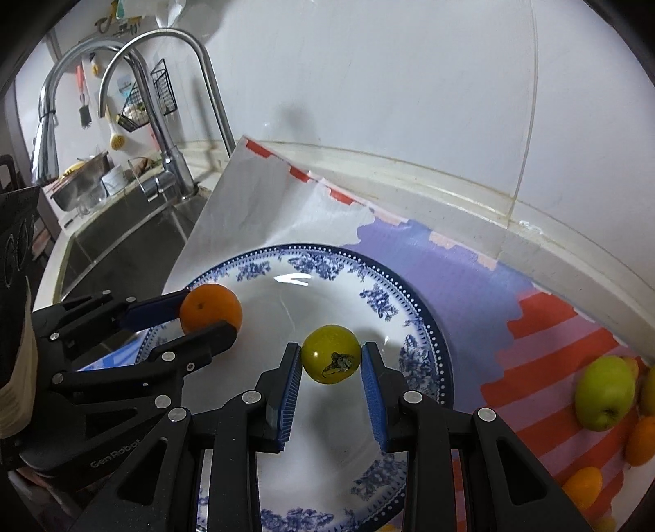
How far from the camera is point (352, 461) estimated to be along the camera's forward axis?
10.2 cm

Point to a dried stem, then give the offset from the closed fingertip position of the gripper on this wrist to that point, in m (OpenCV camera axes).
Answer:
(340,362), offset (0.003, 0.000, -0.019)

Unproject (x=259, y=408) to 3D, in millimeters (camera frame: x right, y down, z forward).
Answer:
(-23, 41, 72)

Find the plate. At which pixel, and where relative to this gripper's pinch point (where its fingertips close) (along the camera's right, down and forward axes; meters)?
(384, 303), offset (0.034, -0.022, 0.032)

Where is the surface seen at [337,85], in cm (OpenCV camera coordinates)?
(0.6, -17.9, 17.9)

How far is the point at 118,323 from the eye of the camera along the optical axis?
112mm

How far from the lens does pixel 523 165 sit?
124mm

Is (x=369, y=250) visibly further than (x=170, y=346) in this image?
Yes

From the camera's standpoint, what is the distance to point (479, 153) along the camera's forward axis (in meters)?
0.144

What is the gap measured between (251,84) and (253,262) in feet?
0.797

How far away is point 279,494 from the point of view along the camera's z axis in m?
0.093

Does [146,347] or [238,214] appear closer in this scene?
[146,347]

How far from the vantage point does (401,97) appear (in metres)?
0.153

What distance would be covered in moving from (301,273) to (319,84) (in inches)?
7.30

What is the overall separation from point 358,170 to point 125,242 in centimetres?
43.6

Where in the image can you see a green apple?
(604, 392)

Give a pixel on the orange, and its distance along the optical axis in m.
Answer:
[211,308], 0.141 m

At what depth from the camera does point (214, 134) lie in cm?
38.2

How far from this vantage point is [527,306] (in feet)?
0.487

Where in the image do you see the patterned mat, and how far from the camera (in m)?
[470, 282], 0.170 m

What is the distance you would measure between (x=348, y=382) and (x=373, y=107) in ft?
0.694

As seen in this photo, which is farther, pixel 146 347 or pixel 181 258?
pixel 181 258
